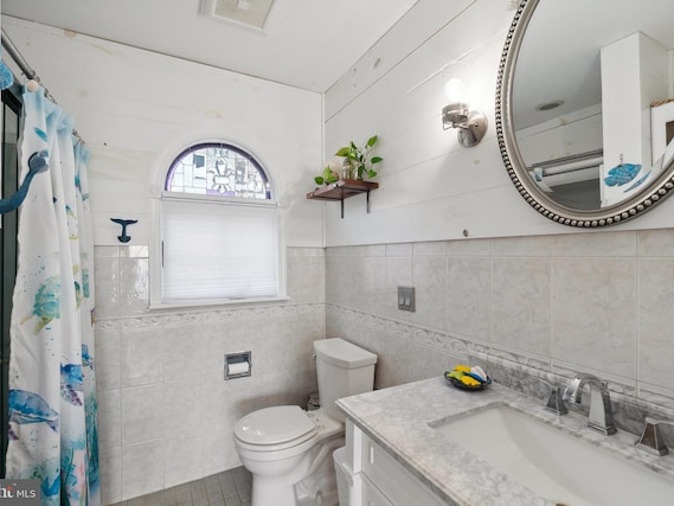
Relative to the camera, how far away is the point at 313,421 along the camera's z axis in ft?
6.00

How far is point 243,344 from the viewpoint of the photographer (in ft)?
7.25

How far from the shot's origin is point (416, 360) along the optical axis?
1615 millimetres

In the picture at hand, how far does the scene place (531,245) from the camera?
1133 mm

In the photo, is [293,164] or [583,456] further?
[293,164]

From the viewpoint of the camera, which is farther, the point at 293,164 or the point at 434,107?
the point at 293,164

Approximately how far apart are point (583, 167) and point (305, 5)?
1487mm

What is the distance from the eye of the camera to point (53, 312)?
112cm

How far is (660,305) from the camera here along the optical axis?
850 millimetres

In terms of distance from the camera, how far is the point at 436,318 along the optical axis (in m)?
1.51

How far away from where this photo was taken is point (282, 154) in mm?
2372

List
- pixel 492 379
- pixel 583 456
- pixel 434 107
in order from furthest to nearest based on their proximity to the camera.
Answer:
pixel 434 107, pixel 492 379, pixel 583 456

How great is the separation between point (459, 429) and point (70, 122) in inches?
72.7

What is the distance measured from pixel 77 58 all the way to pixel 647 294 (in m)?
2.71

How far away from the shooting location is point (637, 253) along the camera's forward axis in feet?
2.90

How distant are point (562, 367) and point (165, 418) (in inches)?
81.7

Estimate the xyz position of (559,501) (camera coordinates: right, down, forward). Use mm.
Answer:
(562, 627, 845)

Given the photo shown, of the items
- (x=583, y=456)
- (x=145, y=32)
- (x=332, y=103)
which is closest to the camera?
(x=583, y=456)

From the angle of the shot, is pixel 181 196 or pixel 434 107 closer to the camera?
pixel 434 107

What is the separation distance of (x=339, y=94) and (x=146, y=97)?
121 centimetres

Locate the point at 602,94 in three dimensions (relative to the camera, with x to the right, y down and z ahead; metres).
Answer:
(0.73, -0.44, 0.93)

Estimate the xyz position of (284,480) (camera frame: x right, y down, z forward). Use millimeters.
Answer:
(-262, 1148, 1695)

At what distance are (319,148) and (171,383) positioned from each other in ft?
6.07
